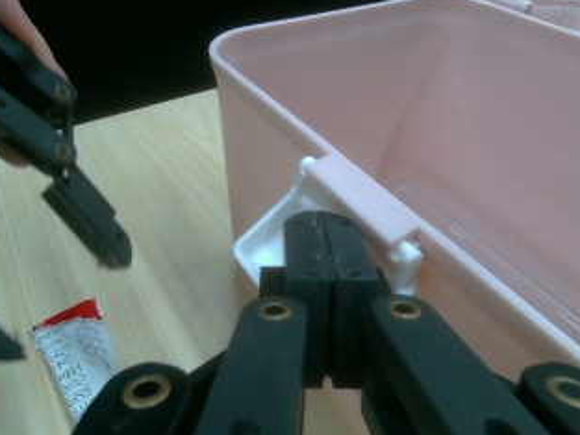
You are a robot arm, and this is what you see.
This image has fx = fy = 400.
What is the depth value of the pink box at pixel column 479, row 136? About 24.5 centimeters.
What is the depth value of pixel column 382, row 324? About 6.4 centimeters.
What is the depth value of pixel column 50, row 335? About 18.8 centimeters.
What is the depth value of pixel column 577, row 236? About 22.1 centimeters.
What is the depth value of pixel column 443, row 326? About 6.3 centimeters.
What is the depth value of pixel column 288, row 89? About 20.0 centimeters.
What distance separates pixel column 228, row 291 from the camera? About 22.6 centimeters.
Please tell me the depth of pixel column 549, row 287 as seen from the camera. About 23.7 centimeters.
